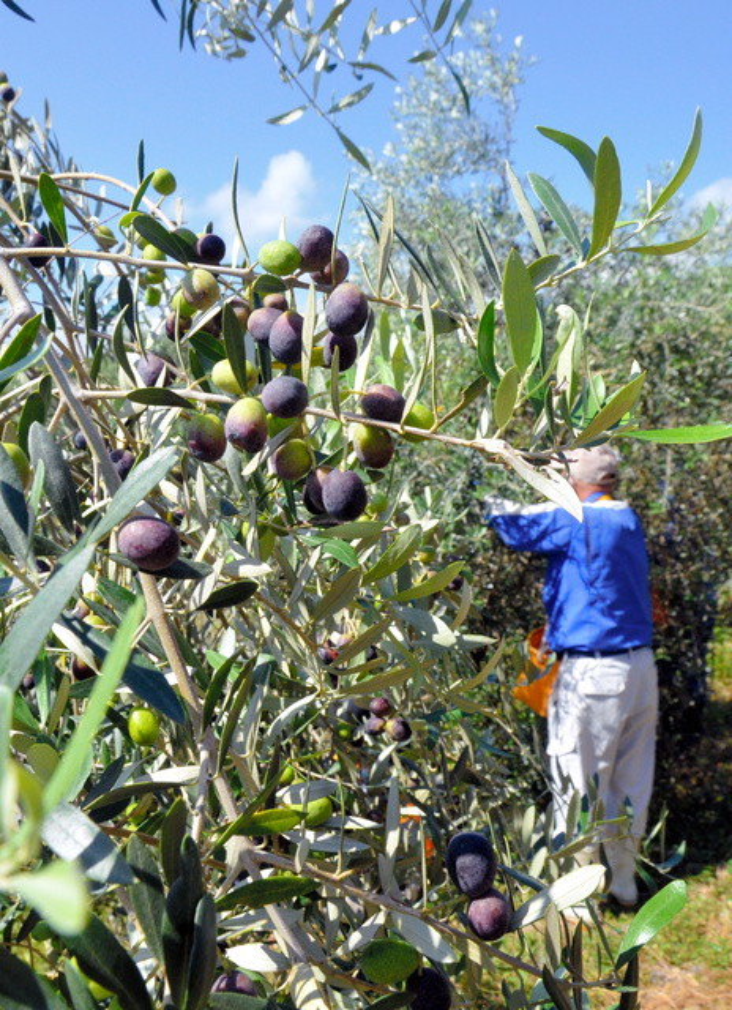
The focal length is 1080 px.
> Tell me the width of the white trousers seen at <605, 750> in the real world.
The real-world width of the white trousers seen at <605, 750> is close to 0.40 m.
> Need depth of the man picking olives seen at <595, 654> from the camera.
From where the picture was taken, the man picking olives seen at <595, 654> is about 3.99 m away.
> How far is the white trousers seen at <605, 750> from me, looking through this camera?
Looking through the camera, the white trousers seen at <605, 750> is about 4.03 m away.
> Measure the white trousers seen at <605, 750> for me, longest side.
The estimate for the length of the white trousers seen at <605, 750> is 0.89 m.
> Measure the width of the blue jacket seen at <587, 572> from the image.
Side to side, the width of the blue jacket seen at <587, 572> is about 0.43 m.
